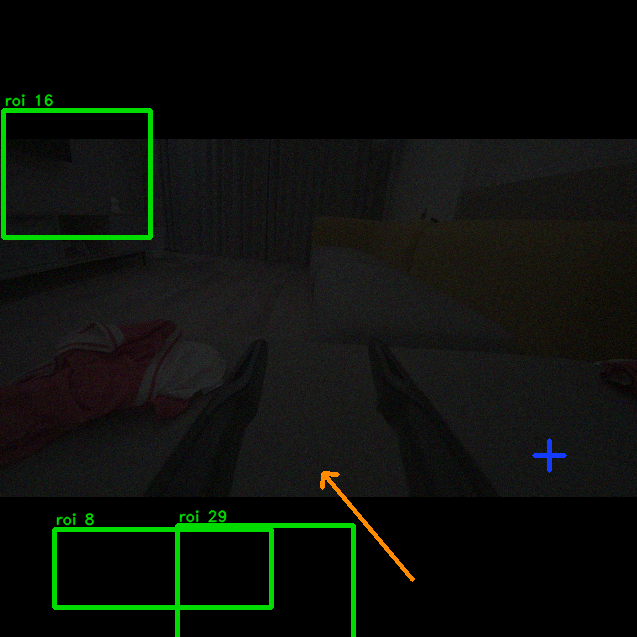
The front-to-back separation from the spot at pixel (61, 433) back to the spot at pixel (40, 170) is 1.54 meters.
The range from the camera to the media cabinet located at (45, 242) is 1.52 meters.
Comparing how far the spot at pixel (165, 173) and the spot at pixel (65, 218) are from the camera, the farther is the spot at pixel (165, 173).
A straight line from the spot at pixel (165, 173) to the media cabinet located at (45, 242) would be 2.26 meters long.
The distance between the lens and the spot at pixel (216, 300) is 1.79 meters.
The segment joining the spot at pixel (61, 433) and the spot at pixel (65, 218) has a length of 2.73 meters.
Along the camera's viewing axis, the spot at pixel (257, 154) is 3.27 meters out.
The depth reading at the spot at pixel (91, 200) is 2.26 meters.
